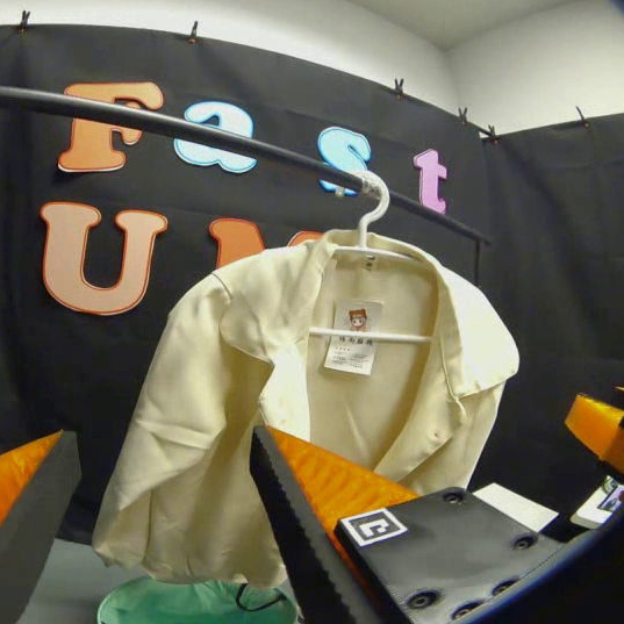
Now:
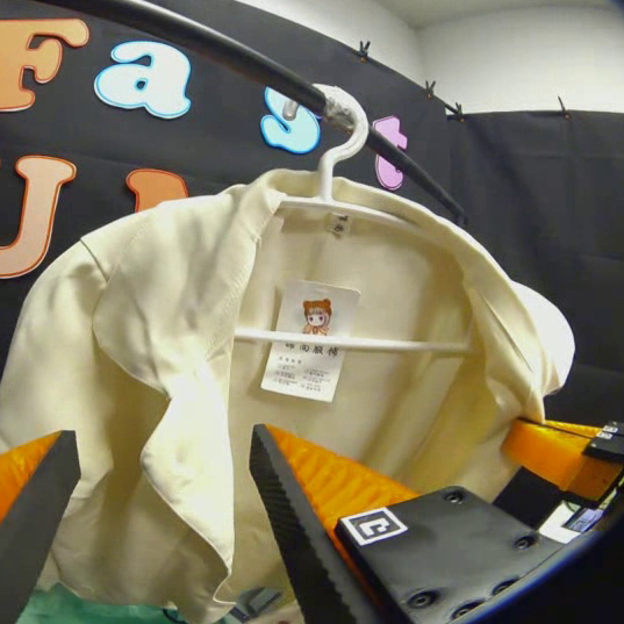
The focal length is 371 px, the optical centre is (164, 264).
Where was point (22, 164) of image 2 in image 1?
[121, 217]
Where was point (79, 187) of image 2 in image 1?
[170, 236]
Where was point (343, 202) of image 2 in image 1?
[373, 248]
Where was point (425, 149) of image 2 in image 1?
[464, 175]
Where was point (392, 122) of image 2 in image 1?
[431, 155]
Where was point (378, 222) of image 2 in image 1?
[395, 260]
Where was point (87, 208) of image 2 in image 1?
[178, 254]
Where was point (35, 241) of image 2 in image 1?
[134, 283]
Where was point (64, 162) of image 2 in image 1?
[157, 215]
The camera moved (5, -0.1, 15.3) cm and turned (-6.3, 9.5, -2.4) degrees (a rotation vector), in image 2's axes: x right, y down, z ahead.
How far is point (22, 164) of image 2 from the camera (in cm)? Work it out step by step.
Same point in image 1: (121, 217)
Lens distortion: too large to triangulate
Depth by eye ≈ 72.3 cm
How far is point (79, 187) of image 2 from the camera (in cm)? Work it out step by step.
Same point in image 1: (170, 236)
Lens distortion: too large to triangulate
Depth by eye ≈ 76.1 cm
